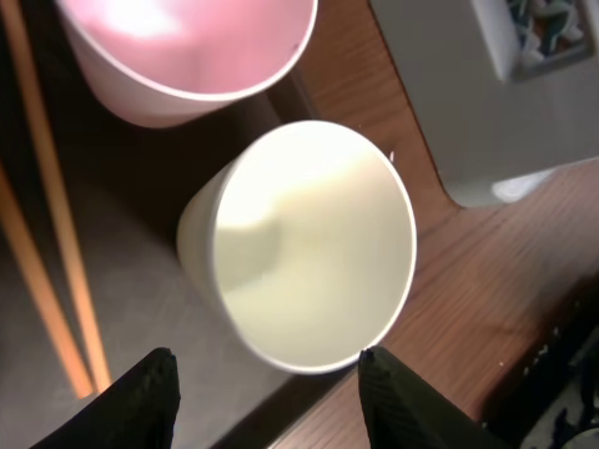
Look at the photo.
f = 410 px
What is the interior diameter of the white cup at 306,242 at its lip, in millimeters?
71 mm
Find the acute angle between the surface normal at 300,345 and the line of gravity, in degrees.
81°
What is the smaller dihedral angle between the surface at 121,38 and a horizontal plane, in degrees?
1°
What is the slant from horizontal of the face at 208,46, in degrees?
75°
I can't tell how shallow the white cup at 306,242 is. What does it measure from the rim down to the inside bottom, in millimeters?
81 mm
